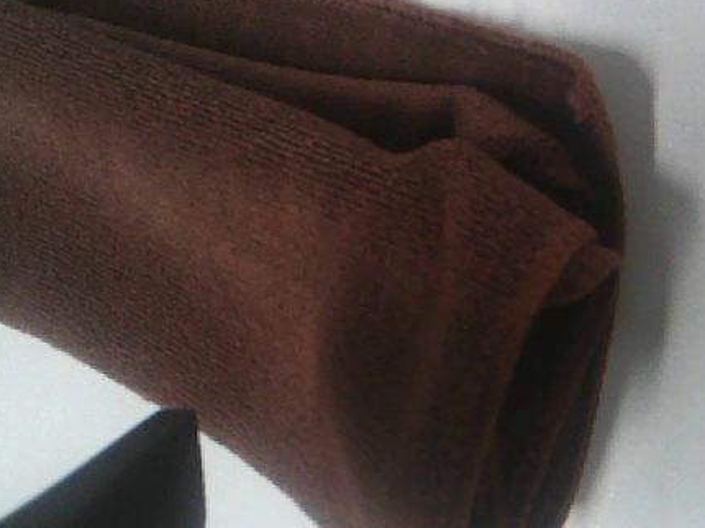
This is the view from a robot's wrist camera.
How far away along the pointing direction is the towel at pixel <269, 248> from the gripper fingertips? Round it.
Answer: 0.04 m or so.
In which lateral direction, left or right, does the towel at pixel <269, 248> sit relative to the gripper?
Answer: Going by the photo, left.
